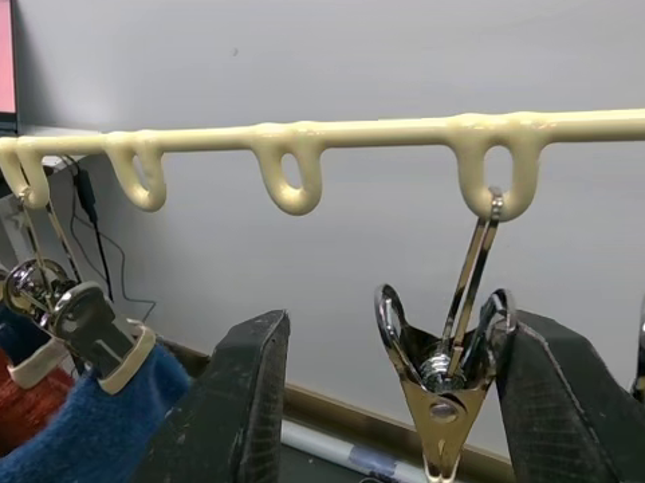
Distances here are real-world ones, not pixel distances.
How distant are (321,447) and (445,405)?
3.256ft

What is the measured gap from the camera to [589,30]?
0.594 metres

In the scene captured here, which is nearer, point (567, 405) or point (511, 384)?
point (567, 405)

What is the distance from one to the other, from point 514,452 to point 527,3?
643 mm

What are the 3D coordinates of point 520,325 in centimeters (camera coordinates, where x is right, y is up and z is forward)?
(3.4, -1.4, 8.9)

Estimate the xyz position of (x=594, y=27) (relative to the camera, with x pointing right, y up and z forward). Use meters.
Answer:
(0.309, 0.242, 0.591)

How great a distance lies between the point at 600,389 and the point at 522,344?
19 millimetres

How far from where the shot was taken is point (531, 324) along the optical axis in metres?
0.087

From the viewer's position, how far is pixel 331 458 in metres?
1.016

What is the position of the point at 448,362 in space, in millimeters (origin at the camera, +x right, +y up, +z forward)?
(25, -24, 103)

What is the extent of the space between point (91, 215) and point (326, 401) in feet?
1.858

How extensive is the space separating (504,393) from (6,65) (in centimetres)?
110.2

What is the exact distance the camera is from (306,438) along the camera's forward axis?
103.7cm

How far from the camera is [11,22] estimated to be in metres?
0.949

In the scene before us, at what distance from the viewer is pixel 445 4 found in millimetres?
654

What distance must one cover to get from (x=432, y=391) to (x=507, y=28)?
632 millimetres

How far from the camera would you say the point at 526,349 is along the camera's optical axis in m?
0.085

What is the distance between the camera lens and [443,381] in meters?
0.104

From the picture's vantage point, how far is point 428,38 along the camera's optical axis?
2.222 feet

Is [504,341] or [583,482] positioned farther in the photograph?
[504,341]
